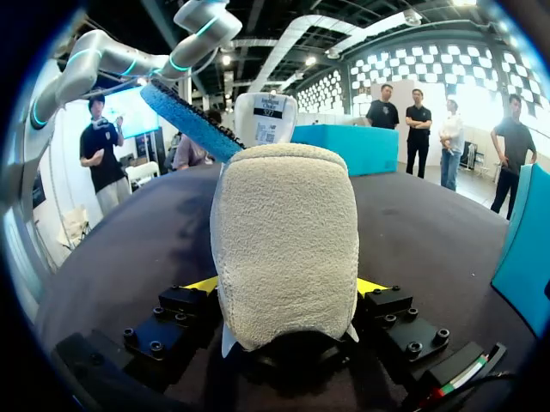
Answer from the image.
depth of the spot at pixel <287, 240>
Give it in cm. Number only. 6.8
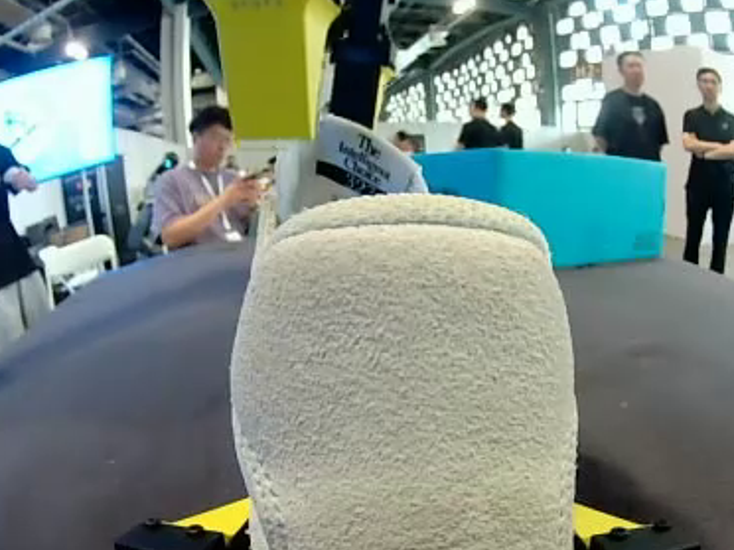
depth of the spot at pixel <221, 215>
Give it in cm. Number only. 167.8
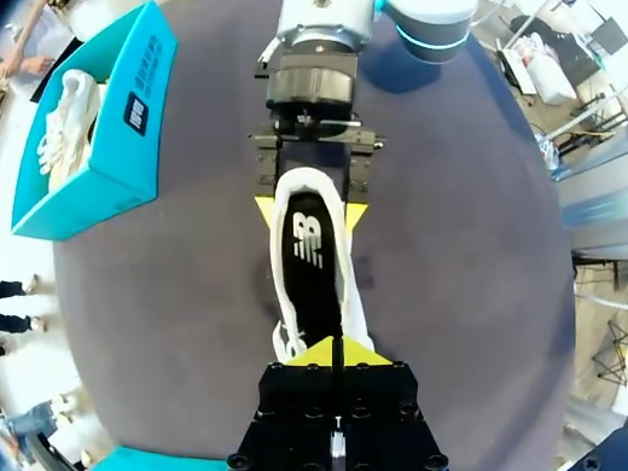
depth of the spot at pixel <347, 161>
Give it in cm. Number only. 31.6
